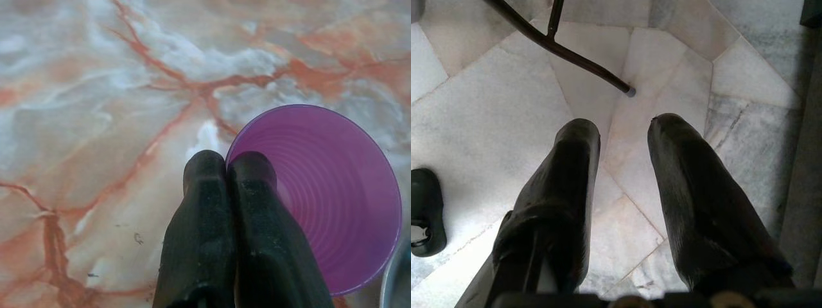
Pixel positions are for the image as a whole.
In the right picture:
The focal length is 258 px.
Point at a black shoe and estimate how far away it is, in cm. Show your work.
Location: (424, 213)
Edges: (428, 169), (428, 255)
Apparent span = 255 - 169 = 86 px
Physical span ≈ 19.2 cm
Depth = focal length · physical span / apparent span = 258 · 19.2 / 86 = 57.6 cm
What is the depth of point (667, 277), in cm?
66.7
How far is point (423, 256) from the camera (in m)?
0.569
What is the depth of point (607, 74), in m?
0.572
